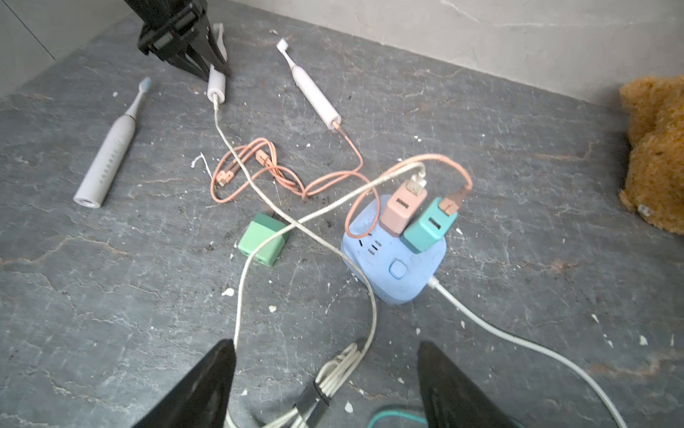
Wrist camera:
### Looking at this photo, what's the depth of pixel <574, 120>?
40.9 cm

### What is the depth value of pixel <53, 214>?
29.1 cm

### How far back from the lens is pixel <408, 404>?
22.4 cm

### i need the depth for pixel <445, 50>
45.7 cm

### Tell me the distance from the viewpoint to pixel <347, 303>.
26.0 cm

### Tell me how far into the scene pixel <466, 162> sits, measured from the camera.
35.6 cm

